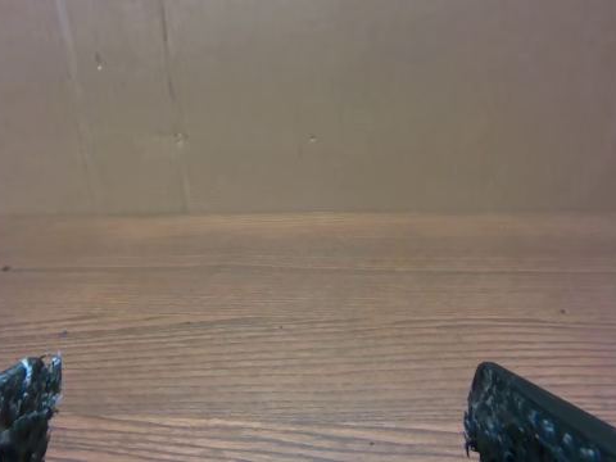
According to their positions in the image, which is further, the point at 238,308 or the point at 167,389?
the point at 238,308

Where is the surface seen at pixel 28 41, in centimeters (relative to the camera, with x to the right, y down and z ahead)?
(-38.0, -25.8, 52.7)

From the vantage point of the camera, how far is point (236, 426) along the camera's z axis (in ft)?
0.964

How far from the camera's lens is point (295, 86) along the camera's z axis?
562 mm

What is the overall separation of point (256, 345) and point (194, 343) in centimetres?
5.7

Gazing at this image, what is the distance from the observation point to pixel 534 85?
567 mm

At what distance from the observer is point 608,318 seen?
0.410m

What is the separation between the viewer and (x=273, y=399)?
0.316 m

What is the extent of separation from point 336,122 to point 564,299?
339mm

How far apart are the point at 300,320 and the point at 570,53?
1.573 ft

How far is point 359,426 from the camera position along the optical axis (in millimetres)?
297

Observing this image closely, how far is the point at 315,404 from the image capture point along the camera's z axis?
1.028ft

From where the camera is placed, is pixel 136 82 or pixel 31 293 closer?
pixel 31 293

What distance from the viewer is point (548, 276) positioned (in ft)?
1.562

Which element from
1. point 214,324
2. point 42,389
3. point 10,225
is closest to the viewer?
point 42,389

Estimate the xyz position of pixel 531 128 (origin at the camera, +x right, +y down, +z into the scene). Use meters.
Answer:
(0.302, -0.139, 0.592)

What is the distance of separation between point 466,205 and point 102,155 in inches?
21.57

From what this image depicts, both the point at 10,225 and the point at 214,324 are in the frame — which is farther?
the point at 10,225

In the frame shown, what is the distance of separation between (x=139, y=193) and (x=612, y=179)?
0.688m

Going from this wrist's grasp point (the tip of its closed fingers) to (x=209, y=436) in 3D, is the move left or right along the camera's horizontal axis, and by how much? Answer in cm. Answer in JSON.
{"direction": "left", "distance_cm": 6.0}

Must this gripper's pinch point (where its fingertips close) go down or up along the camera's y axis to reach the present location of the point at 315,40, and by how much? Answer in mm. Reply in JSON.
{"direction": "up", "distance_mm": 281}

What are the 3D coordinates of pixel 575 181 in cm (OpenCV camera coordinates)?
(37.8, -7.0, 62.6)

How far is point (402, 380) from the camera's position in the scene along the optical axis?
337mm

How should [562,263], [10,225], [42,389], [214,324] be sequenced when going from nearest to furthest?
[42,389] → [214,324] → [562,263] → [10,225]

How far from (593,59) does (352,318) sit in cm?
46.0

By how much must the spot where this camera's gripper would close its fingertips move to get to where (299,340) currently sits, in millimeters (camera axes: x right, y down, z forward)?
(1, 64, 282)

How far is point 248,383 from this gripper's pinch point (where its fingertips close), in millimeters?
255
